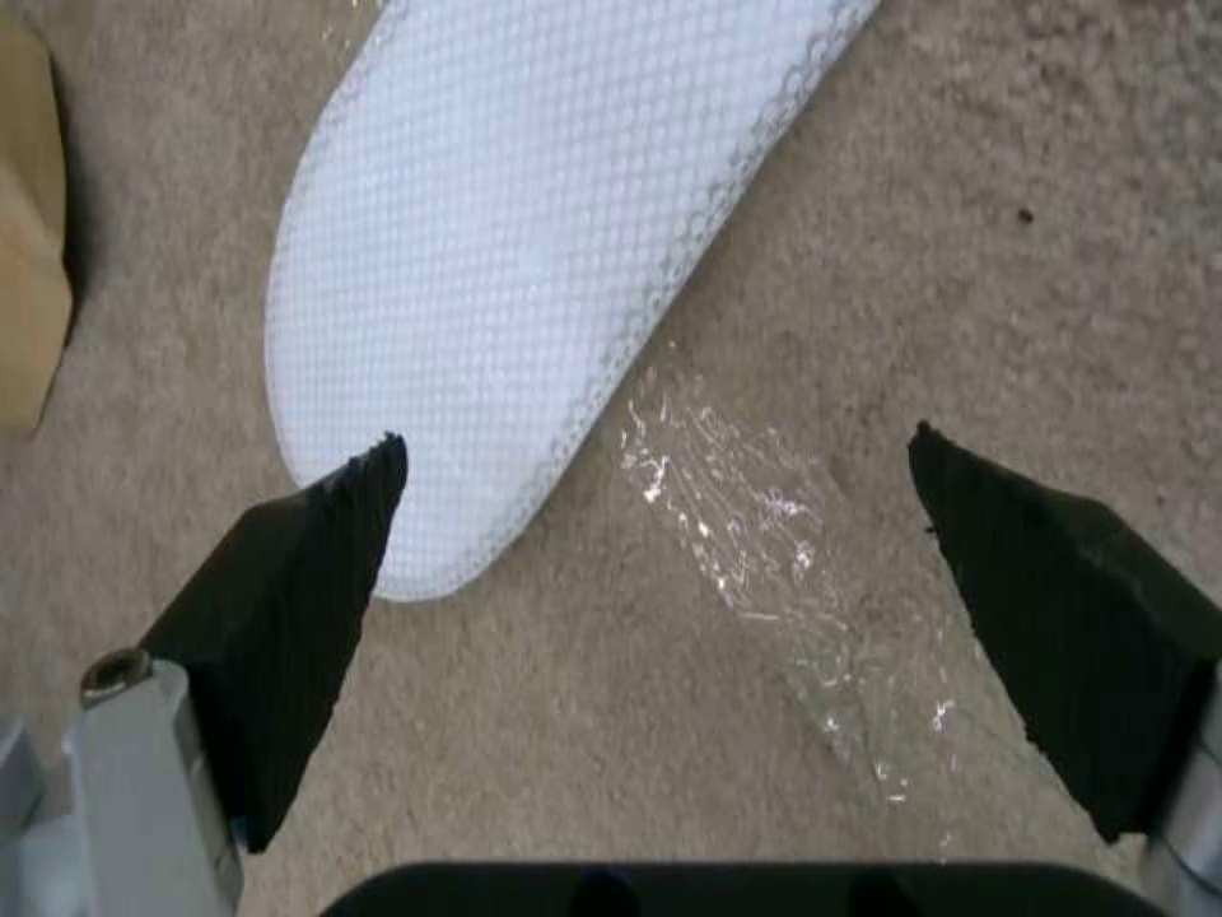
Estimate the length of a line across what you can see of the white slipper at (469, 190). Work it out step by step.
Physical size ~ 12.1 cm
Edge pixels: (330, 97), (661, 319)
Size in pixels = sqrt((661 - 330)**2 + (319 - 97)**2) = 399 px
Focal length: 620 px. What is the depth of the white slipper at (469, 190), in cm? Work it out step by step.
Depth = focal length * physical size / size in pixels = 620 * 12.1 / 399 = 18.8 cm
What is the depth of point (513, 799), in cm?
20.2
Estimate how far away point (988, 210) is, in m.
0.13
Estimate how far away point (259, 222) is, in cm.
22.8
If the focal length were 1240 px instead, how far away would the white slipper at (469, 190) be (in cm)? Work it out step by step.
Depth = focal length * physical size / size in pixels = 1240 * 12.1 / 399 = 37.6 cm
